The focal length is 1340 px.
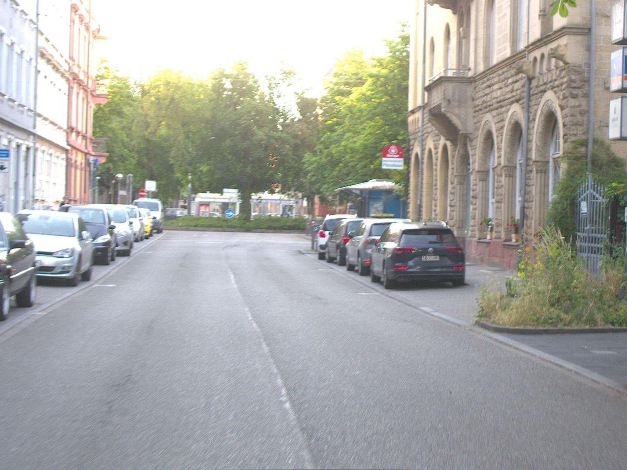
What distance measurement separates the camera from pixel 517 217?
114ft

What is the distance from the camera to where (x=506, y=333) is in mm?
18030

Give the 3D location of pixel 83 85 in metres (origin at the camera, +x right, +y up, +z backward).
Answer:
(-12.15, 7.87, -70.97)

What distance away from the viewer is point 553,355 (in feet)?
49.6

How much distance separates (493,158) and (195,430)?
29.3 meters

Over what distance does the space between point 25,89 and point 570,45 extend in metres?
27.0

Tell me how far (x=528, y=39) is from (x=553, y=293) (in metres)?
16.4

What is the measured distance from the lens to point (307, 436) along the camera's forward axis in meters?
9.07

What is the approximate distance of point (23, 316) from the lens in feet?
58.9

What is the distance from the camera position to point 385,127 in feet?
224

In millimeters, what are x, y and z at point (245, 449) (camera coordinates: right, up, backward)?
(-435, -1356, -8539)

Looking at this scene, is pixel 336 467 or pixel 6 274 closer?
pixel 336 467

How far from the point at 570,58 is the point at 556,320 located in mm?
11708

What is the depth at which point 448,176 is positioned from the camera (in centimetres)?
4502

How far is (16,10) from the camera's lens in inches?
1854

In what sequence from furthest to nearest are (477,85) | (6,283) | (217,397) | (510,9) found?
(477,85), (510,9), (6,283), (217,397)

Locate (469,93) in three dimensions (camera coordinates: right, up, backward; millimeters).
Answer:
(4487, 4071, -38700)

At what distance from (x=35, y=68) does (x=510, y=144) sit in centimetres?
2399

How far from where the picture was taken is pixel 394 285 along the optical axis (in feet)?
97.1

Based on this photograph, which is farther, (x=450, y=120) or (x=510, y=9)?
(x=450, y=120)

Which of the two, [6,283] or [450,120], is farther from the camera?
[450,120]

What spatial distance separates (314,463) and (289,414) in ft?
6.00

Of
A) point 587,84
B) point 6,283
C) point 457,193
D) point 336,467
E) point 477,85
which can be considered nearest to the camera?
point 336,467
